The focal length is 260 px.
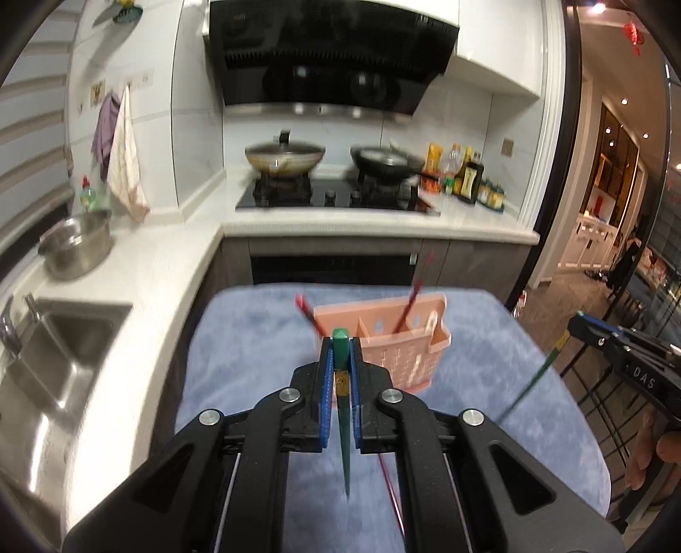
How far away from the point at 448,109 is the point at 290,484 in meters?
1.597

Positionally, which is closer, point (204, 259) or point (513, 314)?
point (204, 259)

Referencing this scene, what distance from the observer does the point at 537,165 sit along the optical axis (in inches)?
34.78

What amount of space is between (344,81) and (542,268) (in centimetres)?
232.0

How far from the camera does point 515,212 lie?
1.089 m

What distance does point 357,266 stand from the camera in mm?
916

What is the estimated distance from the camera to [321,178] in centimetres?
120.2

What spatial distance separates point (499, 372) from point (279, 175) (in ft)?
3.026

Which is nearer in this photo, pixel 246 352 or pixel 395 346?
pixel 395 346

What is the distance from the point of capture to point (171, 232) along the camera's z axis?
655mm

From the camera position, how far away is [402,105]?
3.306 ft

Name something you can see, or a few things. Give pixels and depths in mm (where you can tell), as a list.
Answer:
- blue cloth [238,353]: 418 mm
- green chopstick [344,425]

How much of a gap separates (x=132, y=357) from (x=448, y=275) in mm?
1054

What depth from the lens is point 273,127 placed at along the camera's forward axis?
1.080 meters

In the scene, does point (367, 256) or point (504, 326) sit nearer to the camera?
point (504, 326)

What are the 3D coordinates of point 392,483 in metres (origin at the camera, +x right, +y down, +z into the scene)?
(0.066, 0.265, 0.253)

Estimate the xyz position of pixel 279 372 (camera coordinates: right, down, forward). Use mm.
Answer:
(-98, 156, 395)

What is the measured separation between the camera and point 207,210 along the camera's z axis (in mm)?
803
